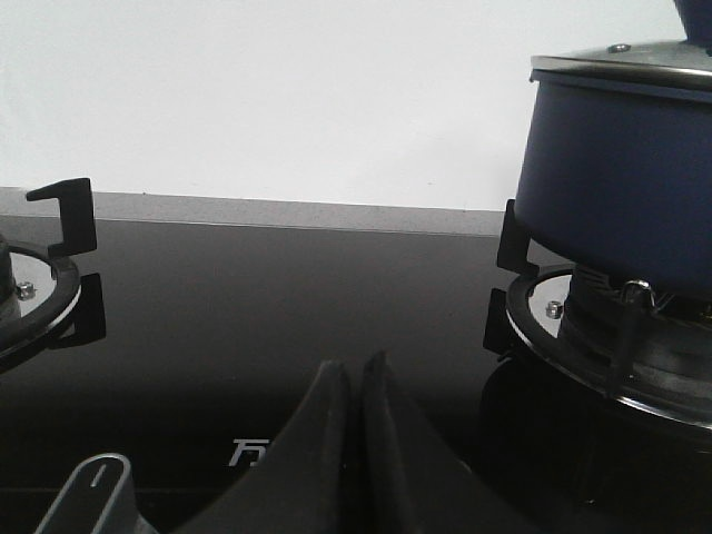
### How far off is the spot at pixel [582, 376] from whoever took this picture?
273 millimetres

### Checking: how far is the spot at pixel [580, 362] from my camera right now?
280 millimetres

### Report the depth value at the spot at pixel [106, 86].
500 millimetres

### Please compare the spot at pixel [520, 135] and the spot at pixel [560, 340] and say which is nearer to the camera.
the spot at pixel [560, 340]

